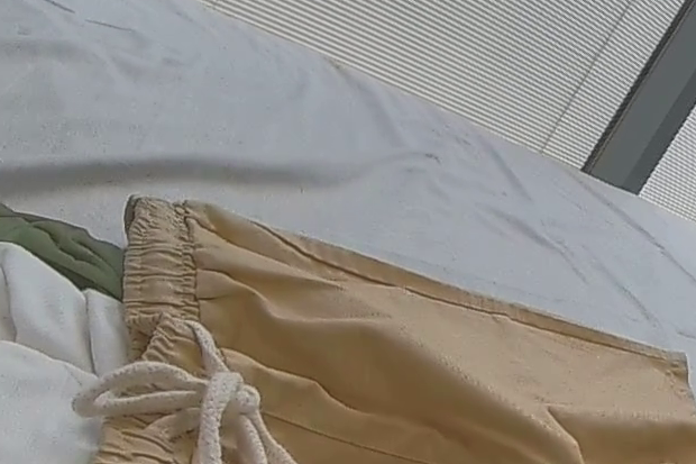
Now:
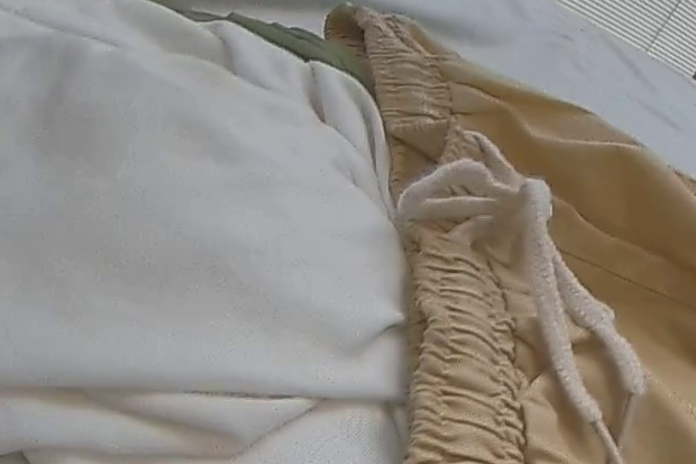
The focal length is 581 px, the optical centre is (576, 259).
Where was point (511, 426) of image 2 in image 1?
out of view
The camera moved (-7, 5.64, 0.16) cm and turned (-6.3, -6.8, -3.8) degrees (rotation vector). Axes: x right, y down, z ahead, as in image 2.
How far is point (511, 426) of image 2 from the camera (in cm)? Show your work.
Match in image 1: out of view, so can't triangulate
Depth ≈ 13.2 cm
